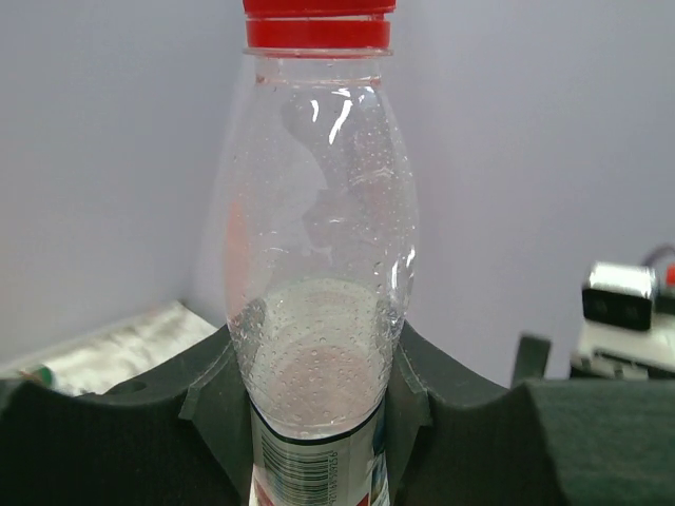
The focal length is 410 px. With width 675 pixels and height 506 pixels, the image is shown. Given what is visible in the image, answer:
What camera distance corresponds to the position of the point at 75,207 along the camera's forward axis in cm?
65.3

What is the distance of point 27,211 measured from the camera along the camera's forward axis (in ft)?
1.942

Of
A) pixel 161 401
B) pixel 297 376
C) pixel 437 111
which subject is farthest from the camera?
pixel 437 111

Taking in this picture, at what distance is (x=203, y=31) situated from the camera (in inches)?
27.84

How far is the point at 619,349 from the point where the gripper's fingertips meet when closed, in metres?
0.241

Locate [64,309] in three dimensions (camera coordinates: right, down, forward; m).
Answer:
(-0.485, 0.090, 0.719)

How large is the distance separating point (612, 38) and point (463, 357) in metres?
0.525

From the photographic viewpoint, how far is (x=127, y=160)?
69.5 centimetres

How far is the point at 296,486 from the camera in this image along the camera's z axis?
9.8cm

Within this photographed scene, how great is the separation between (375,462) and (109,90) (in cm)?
69.3

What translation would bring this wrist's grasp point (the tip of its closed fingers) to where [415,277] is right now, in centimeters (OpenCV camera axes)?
(13.9, 1.6, 59.1)

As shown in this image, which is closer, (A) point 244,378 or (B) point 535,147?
(A) point 244,378

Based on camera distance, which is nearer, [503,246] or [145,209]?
[503,246]

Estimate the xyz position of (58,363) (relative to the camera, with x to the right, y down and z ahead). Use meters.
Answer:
(-0.480, 0.179, 0.695)

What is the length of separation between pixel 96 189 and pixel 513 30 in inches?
27.08

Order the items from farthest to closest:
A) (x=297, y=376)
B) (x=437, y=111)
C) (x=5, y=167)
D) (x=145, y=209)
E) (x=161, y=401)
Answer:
1. (x=145, y=209)
2. (x=437, y=111)
3. (x=5, y=167)
4. (x=297, y=376)
5. (x=161, y=401)

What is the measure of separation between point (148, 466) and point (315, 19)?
0.074 meters

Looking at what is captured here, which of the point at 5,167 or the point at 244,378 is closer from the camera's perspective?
the point at 244,378

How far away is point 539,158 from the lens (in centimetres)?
61.2

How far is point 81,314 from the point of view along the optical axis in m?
0.755

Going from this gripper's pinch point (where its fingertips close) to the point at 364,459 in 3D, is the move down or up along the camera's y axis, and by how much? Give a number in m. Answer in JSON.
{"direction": "down", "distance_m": 0.031}

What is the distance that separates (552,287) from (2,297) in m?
0.841

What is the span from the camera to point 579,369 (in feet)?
0.961

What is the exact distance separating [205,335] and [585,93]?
814mm

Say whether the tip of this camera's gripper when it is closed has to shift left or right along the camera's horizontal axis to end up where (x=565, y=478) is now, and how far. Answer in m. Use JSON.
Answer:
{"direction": "right", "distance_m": 0.023}

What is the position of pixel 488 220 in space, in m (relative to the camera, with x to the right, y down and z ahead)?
(0.238, -0.060, 0.663)

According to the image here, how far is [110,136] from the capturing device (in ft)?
2.131
